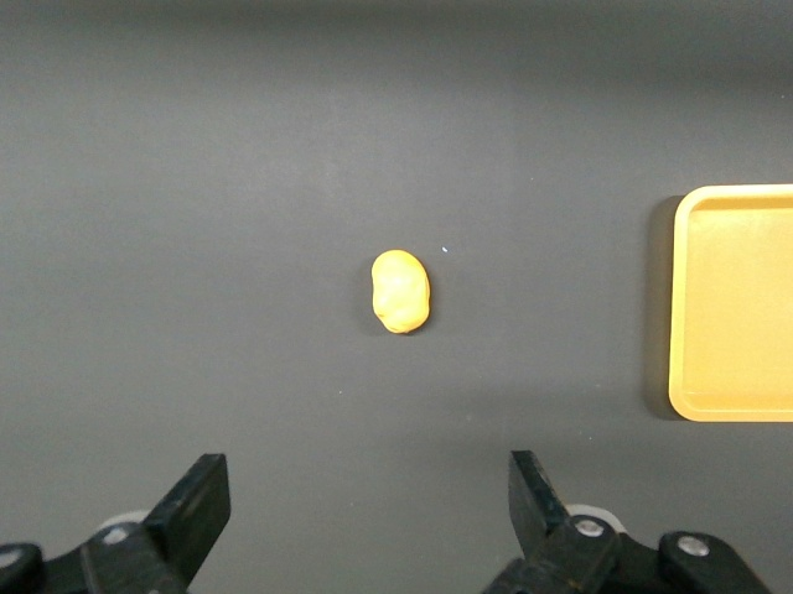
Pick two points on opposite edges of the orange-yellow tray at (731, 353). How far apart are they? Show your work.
Real size ≈ 26.1 cm
Edge pixels: (731, 187), (731, 420)
Size in the image = 420 − 187 = 233 px
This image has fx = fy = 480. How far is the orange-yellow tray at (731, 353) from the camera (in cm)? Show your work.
Distance from the camera = focal length × real size / size in the image = 480 × 26.1 / 233 = 53.8 cm
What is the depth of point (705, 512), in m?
0.581
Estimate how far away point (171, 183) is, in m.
0.583
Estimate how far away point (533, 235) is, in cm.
56.4
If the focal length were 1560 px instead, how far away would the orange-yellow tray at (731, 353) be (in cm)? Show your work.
Distance from the camera = focal length × real size / size in the image = 1560 × 26.1 / 233 = 174.7 cm
